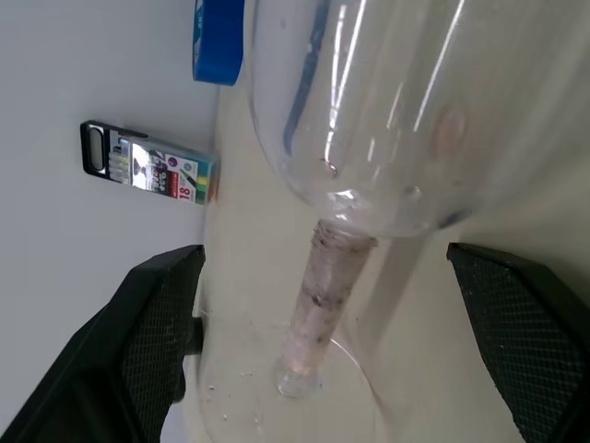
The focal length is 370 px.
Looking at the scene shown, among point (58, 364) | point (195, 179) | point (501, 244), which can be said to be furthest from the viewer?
point (195, 179)

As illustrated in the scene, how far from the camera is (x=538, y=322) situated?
65 mm

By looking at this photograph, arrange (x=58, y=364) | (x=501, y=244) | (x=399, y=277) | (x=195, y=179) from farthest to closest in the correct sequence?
(x=195, y=179) > (x=399, y=277) > (x=501, y=244) > (x=58, y=364)

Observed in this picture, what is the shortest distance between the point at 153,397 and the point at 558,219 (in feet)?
0.299

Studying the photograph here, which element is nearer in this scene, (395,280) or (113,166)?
(395,280)

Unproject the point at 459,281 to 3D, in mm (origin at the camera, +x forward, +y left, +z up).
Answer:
(96, -45, -16)

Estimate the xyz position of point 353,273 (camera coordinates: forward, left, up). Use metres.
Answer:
(0.103, -0.018, -0.014)

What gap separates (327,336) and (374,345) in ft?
0.095

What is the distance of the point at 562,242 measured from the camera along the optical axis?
0.079m

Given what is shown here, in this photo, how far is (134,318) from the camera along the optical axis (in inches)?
2.43

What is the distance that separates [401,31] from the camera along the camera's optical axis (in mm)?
80

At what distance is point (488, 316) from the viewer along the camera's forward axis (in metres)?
0.080

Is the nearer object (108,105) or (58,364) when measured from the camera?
(58,364)

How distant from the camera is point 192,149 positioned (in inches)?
21.21

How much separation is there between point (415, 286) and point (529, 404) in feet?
0.172

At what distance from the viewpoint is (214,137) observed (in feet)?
1.754

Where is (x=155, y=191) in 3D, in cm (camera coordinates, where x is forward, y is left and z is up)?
(49.8, 18.6, 4.3)

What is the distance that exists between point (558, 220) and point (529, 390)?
0.037m

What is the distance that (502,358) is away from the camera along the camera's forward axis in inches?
2.98

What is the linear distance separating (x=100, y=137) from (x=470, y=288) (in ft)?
1.702

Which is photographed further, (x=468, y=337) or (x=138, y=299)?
(x=468, y=337)

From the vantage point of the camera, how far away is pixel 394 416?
0.423ft

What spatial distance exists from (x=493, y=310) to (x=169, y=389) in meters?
0.070
